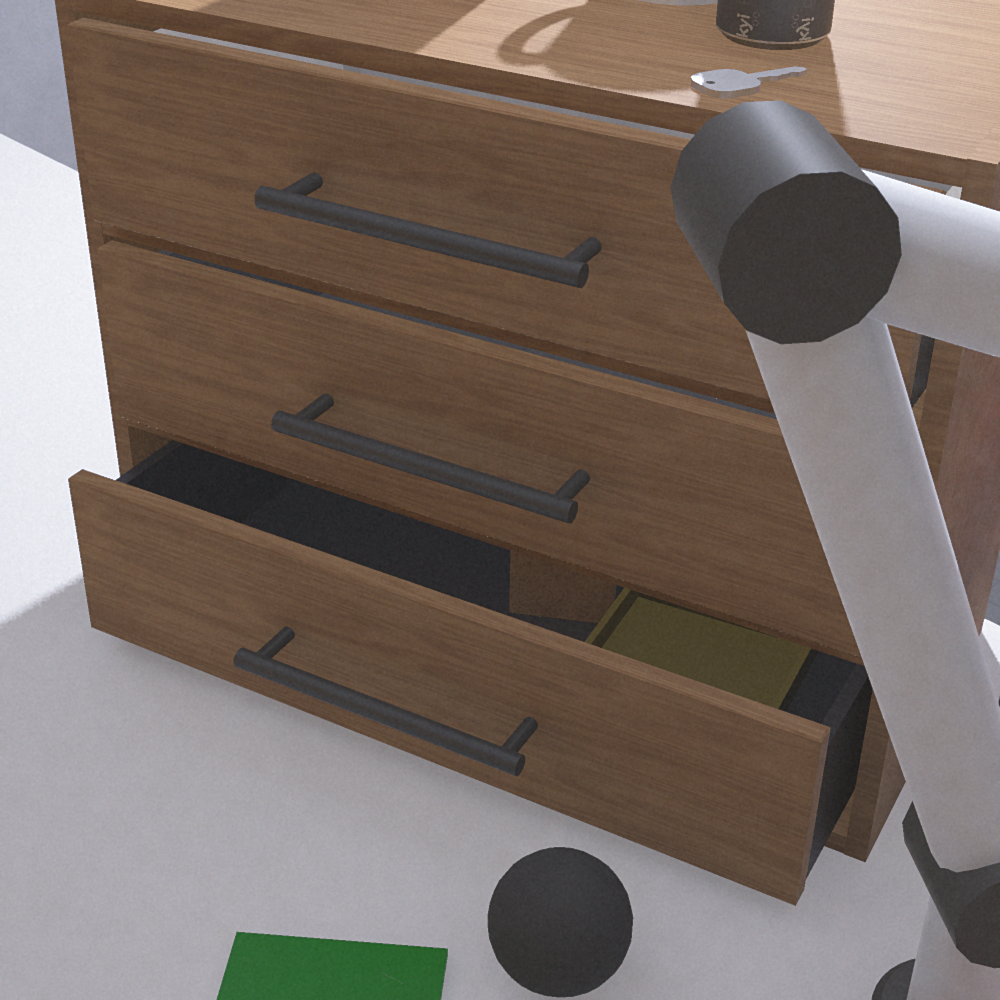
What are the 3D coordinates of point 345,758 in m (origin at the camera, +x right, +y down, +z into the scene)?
(-0.084, 0.141, 0.881)

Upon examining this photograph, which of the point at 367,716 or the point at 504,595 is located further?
the point at 504,595

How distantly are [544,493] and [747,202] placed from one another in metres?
0.321

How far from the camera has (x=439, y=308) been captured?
0.770 m

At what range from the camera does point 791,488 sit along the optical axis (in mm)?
720

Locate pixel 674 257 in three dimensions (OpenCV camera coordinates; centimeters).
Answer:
(7.5, -10.4, 69.3)

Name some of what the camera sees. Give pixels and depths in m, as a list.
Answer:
- ball (560,922): 0.709 m

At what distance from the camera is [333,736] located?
35.25 inches

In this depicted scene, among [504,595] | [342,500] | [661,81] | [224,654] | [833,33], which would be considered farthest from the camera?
[342,500]

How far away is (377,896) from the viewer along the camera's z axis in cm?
79.7

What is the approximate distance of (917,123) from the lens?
25.81 inches

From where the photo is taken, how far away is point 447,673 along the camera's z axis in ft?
2.690

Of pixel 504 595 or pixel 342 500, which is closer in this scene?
pixel 504 595

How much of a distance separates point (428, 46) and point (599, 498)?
0.224 metres

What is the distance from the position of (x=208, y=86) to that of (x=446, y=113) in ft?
0.436

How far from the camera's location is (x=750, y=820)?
2.510 feet

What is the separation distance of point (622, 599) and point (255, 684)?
21.9 centimetres

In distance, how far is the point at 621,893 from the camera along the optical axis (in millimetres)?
730
